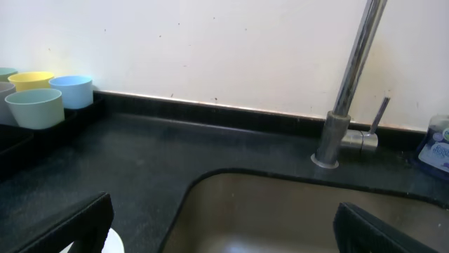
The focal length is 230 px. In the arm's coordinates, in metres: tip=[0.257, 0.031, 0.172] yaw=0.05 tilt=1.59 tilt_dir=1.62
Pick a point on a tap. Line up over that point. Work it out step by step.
Tap: pixel (351, 91)
Where the gripper would land: below the image
Error right in the image ≈ 0.190 m
Error up in the image ≈ 0.265 m
Image right, in the arm's axes = (cos(yaw), sin(yaw)) = (cos(0.05), sin(0.05)) = (0.999, 0.050)
Image up, in the arm's axes = (-sin(yaw), cos(yaw)) = (-0.050, 0.999)
Move = error right × image right + error up × image up = 0.190 × (0.999, 0.050) + 0.265 × (-0.050, 0.999) = (0.177, 0.274) m
Target = tip + move = (0.257, 0.031) + (0.177, 0.274) = (0.434, 0.305) m
Distance to move = √(0.177² + 0.274²) = 0.326 m
Lined up already (within 0.02 m)? 0.326 ≥ 0.02, so no
